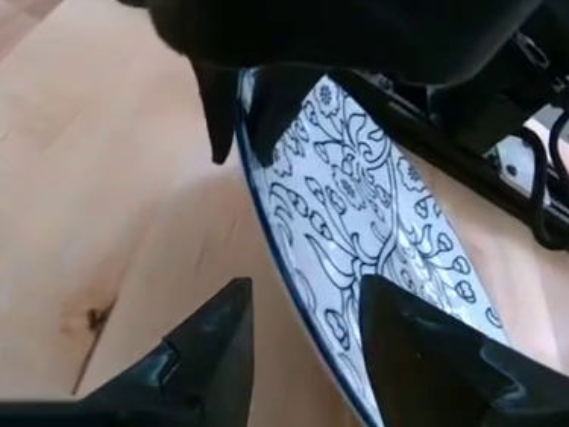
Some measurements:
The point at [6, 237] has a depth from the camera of 16.7cm.
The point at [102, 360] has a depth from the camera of 16.3cm.
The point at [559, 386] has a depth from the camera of 6.4cm.
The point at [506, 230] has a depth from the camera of 36.7cm.
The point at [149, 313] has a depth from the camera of 18.2cm.
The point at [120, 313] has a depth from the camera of 17.5cm.
